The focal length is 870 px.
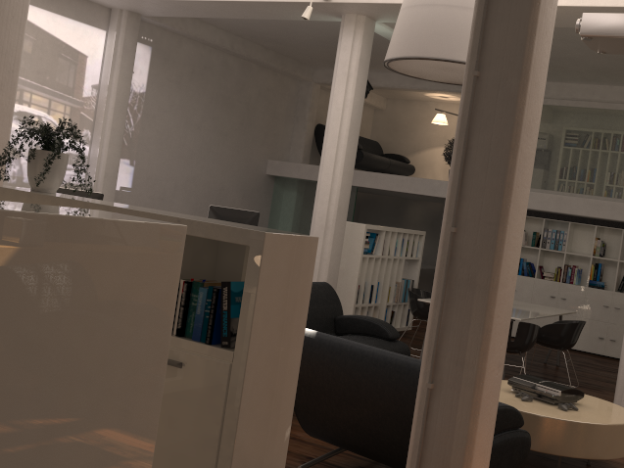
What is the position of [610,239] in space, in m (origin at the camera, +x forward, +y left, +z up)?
(16.89, -5.89, -0.11)

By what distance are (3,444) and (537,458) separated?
616 centimetres

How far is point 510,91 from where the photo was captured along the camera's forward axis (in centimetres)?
507

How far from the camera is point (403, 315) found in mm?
15494

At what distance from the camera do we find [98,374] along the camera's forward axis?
3599mm

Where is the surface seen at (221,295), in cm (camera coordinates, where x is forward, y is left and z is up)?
(464, 48, -32)

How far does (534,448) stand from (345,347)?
7.48ft

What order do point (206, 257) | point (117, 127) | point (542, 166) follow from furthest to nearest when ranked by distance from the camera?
point (542, 166), point (117, 127), point (206, 257)

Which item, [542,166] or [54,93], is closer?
[54,93]

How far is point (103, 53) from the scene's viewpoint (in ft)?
50.7

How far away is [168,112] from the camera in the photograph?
17.1 metres

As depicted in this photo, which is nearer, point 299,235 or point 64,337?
point 64,337

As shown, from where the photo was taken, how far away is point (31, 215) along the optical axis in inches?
126

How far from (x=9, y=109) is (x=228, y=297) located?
4.12 m

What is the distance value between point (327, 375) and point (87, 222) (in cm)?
335

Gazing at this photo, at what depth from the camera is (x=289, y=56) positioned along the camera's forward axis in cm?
1956

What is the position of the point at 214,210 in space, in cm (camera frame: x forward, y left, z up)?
(1505, 168, 40)

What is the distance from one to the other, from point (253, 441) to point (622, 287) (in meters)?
13.3

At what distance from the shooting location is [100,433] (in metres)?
3.66

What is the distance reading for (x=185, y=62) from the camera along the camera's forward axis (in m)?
17.3

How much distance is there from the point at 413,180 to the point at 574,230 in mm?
3454

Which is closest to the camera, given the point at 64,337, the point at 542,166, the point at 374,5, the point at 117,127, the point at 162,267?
the point at 64,337
